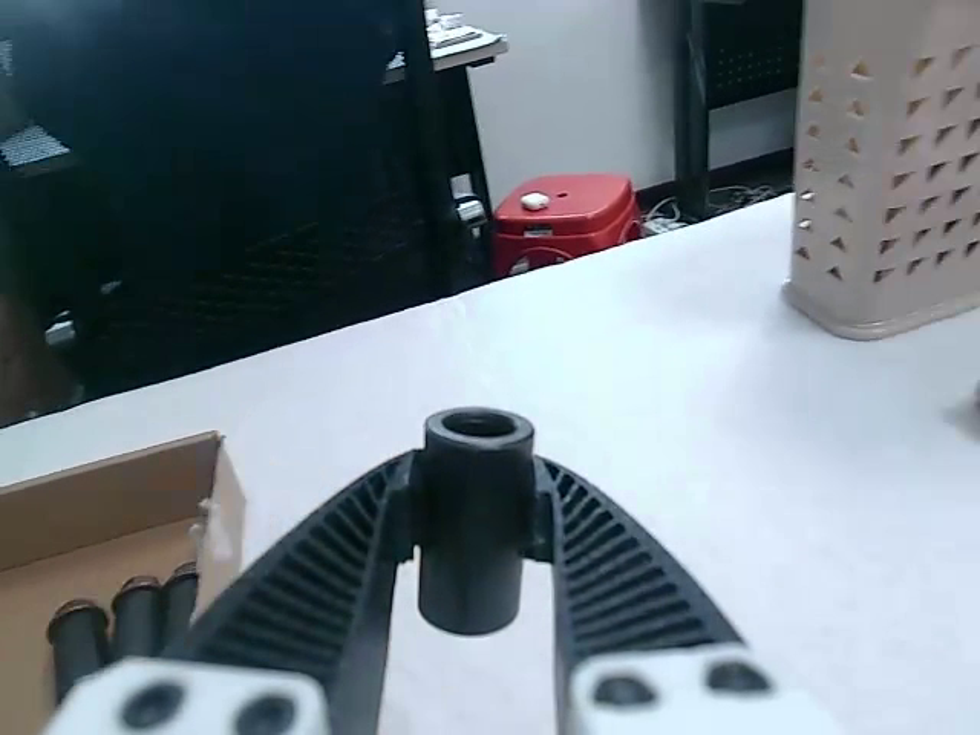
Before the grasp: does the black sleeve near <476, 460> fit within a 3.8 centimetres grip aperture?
Yes
